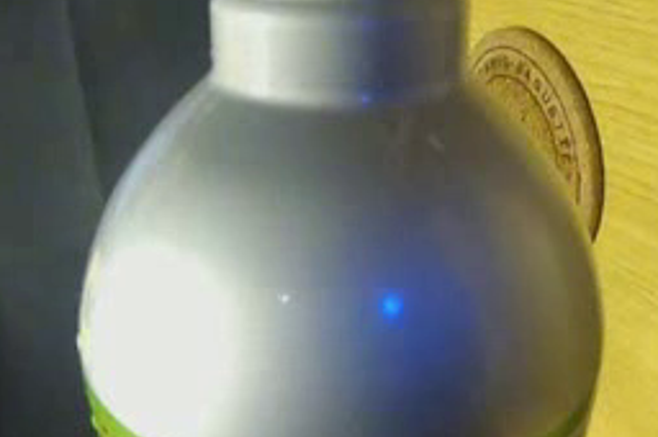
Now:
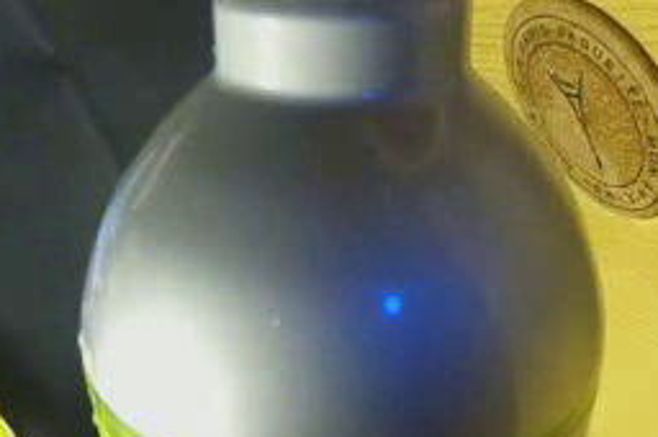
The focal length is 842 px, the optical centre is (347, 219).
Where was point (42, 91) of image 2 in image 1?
out of view
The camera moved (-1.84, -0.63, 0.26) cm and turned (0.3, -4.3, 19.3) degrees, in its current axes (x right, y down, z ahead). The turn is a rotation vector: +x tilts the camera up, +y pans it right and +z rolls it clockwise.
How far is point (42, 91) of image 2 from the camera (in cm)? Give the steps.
In image 1: out of view, so can't triangulate
Estimated depth ≈ 71.4 cm
